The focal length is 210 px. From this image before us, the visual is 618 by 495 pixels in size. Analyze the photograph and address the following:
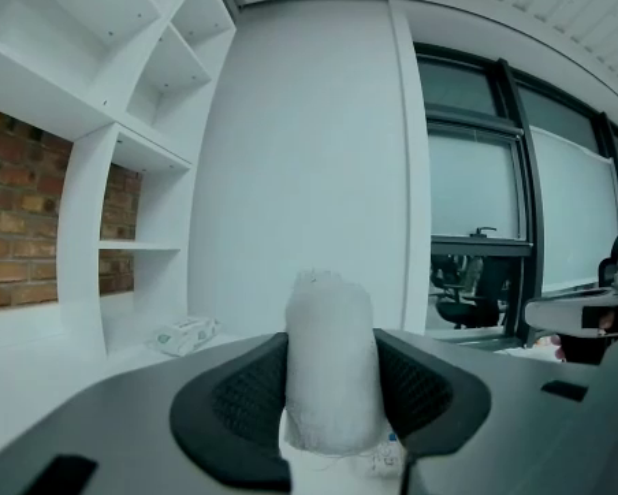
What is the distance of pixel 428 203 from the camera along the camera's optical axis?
758 mm

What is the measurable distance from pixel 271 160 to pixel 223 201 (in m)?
0.276

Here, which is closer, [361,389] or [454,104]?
[361,389]

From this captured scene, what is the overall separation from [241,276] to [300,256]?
269mm

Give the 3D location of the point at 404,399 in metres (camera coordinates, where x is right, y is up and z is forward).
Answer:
(0.037, -0.061, 0.067)

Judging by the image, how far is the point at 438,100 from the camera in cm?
106.4

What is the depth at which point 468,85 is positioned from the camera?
1033 mm

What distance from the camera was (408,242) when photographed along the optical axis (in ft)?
2.541

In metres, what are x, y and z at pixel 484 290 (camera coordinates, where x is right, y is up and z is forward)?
(1.185, -0.309, 1.122)

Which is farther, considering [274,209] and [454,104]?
[454,104]

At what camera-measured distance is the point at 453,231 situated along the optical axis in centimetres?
102.8

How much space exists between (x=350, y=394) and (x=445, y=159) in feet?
4.503

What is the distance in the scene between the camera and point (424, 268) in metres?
0.758

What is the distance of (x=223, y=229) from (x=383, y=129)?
32.36 inches

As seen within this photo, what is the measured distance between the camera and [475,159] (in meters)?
1.000

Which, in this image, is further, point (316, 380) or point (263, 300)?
point (263, 300)

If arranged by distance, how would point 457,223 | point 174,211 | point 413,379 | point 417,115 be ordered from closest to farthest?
point 413,379, point 174,211, point 417,115, point 457,223

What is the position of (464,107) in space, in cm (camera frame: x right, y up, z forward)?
(108.5, 98.5, 104.5)

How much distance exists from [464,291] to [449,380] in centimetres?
148.4

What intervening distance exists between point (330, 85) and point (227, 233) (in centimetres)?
82.8

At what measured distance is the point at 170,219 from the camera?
56.3 centimetres

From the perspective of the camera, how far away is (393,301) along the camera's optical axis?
2.573 feet

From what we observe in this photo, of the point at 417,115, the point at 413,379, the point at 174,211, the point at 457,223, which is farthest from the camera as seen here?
the point at 457,223
